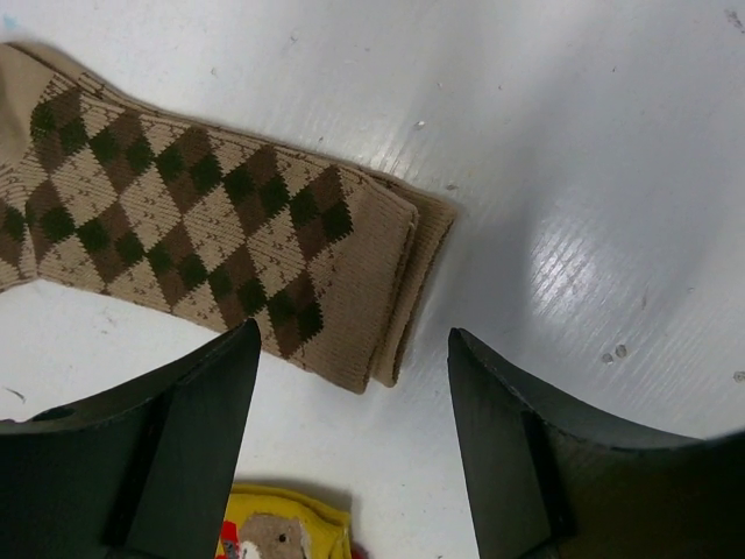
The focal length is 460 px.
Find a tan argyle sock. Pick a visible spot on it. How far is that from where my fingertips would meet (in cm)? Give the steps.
Where the fingertips would meet: at (352, 336), depth: about 14.9 cm
Tan argyle sock: at (215, 227), depth: about 17.4 cm
Forward = object depth - fingertip depth = 17.4 - 14.9 = 2.5 cm
Right of the fingertips: about -5.4 cm
Down from the fingertips: about -3.9 cm
Total distance = sqrt(forward^2 + right^2 + down^2) = sqrt(2.5^2 + (-5.4)^2 + (-3.9)^2) = 7.1 cm
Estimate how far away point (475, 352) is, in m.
0.12
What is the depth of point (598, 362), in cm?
16.4
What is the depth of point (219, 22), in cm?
16.4
